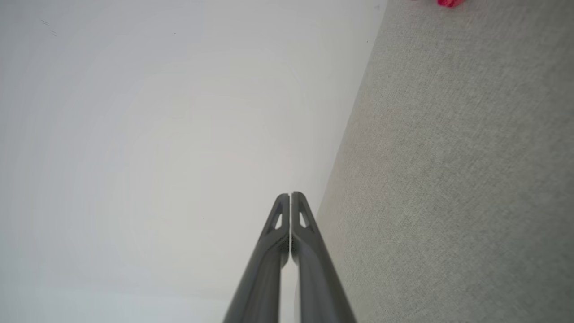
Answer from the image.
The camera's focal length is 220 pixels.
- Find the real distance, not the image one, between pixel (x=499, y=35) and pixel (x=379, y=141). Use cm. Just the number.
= 14.0
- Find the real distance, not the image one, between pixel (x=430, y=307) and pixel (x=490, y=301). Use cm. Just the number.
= 5.0
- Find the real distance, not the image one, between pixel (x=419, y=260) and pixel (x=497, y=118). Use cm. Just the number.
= 12.0
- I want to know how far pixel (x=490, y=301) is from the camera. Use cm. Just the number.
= 12.3
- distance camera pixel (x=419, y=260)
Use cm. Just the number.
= 17.8
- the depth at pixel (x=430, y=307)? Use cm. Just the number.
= 16.3
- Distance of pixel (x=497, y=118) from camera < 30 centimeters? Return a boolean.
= True
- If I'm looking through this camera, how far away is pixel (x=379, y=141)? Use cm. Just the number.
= 25.7
